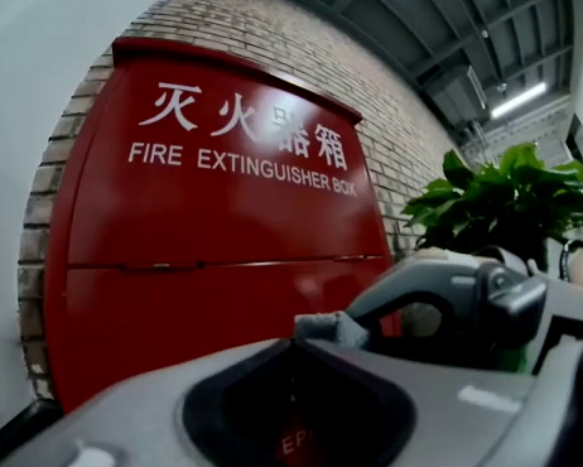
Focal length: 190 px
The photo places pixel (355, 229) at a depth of 212 mm.
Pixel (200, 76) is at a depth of 158 mm.
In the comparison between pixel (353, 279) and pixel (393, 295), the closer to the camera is pixel (393, 295).
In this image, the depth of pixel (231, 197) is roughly 144 mm.
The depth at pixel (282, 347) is 92 mm.
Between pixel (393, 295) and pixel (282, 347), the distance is 83 mm.
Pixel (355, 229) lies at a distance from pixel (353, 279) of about 58 mm.
